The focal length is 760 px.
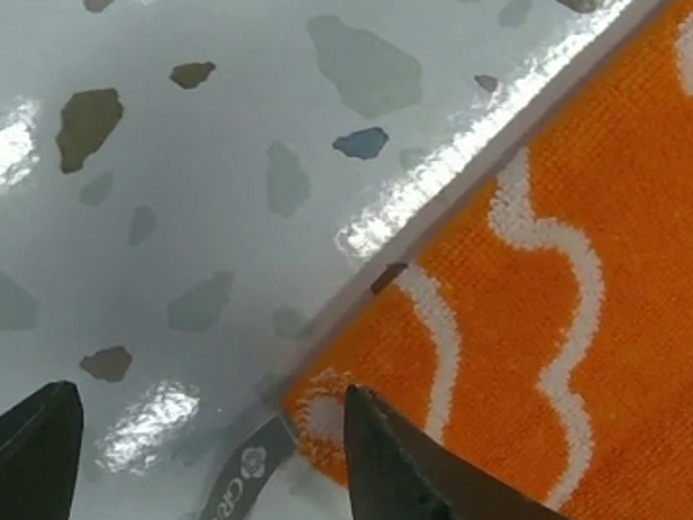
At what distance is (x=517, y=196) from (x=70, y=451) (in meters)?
0.103

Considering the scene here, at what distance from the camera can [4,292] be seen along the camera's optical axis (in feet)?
0.505

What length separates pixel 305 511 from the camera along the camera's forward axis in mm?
183

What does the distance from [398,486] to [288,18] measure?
9.5cm

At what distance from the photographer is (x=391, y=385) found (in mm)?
168

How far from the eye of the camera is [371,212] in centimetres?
16.5

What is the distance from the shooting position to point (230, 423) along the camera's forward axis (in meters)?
0.173

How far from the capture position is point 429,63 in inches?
6.26

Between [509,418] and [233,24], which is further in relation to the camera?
[509,418]

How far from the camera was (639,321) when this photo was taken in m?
0.177

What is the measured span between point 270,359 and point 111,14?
8.1cm

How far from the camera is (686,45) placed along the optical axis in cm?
15.8

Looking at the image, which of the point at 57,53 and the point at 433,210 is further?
the point at 433,210

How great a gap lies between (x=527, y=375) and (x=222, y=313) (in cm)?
7.0

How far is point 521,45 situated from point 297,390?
87 millimetres

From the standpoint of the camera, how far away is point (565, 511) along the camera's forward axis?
0.186 metres

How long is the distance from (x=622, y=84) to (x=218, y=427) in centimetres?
11.3

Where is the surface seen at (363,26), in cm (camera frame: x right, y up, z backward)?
(0.3, 4.7, -15.4)

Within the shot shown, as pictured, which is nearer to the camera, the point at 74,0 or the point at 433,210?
the point at 74,0

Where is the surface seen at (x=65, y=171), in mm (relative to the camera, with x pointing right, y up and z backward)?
(-58, 18, -150)

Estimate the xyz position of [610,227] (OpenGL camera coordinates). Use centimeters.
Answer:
(5.6, 0.7, -16.9)
